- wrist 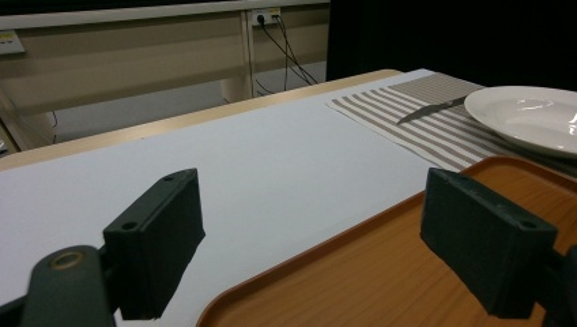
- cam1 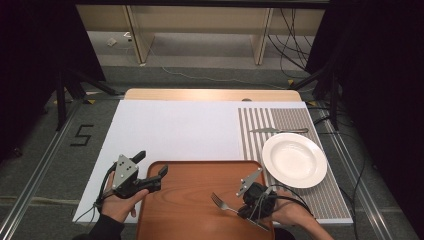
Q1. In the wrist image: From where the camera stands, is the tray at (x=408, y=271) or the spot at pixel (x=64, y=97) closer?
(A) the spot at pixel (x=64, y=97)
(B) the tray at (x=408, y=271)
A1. (B) the tray at (x=408, y=271)

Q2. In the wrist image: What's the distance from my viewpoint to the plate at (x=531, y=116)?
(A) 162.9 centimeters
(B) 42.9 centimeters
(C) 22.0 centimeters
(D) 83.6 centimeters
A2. (B) 42.9 centimeters

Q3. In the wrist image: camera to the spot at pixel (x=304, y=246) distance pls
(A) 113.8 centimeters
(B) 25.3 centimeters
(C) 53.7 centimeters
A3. (B) 25.3 centimeters

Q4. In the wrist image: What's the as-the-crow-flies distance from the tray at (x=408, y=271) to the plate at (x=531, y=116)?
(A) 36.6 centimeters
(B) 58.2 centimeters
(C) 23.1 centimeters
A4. (A) 36.6 centimeters

